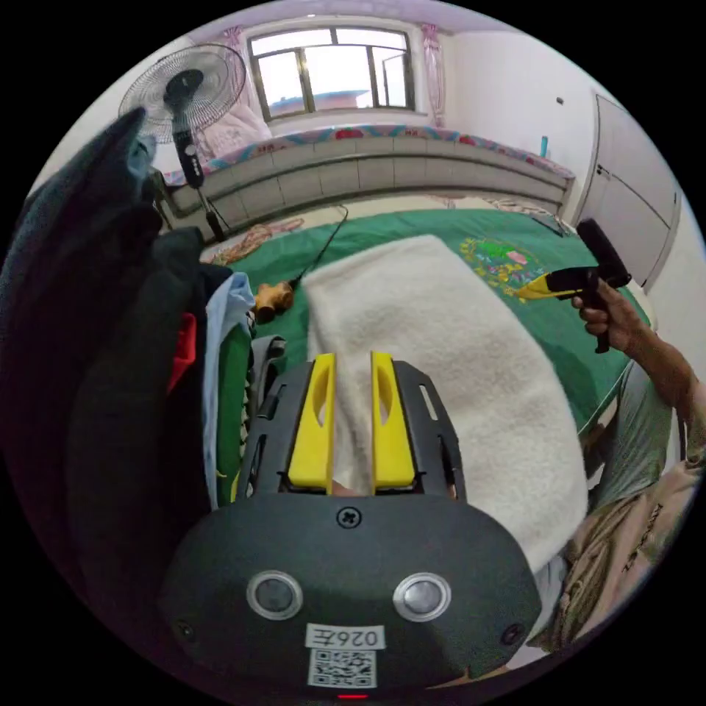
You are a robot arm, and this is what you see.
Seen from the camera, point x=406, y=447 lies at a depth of 0.07 meters.
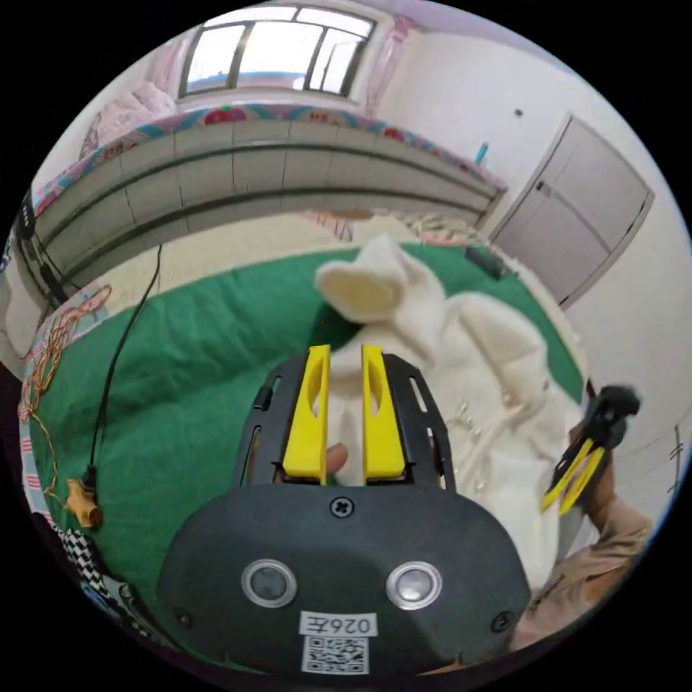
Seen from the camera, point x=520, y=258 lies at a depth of 1.58 meters.
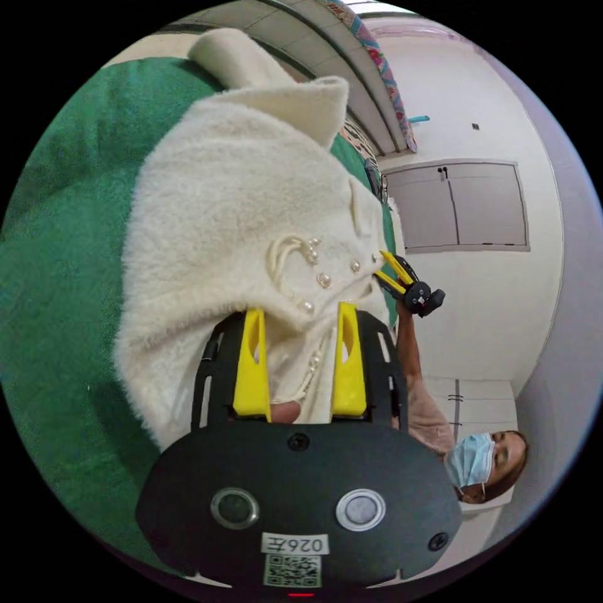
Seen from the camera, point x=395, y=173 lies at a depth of 1.70 meters.
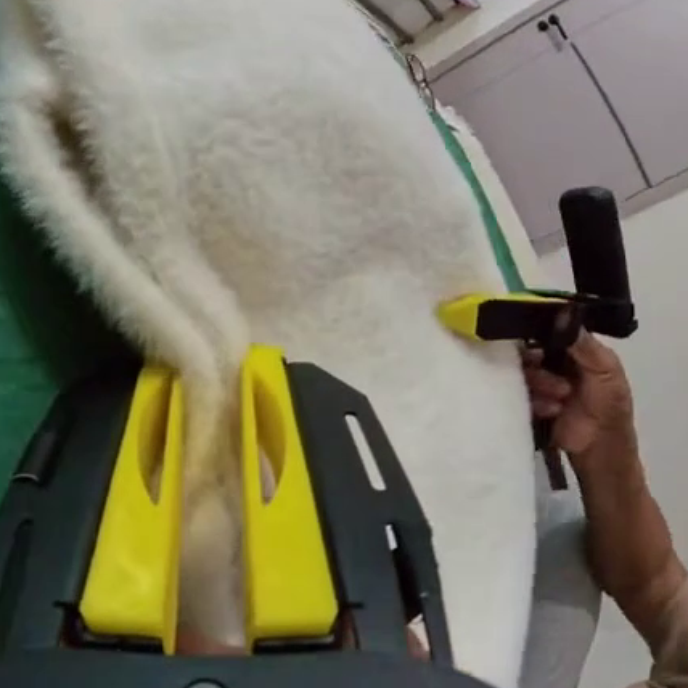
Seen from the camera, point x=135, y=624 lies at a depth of 0.05 meters.
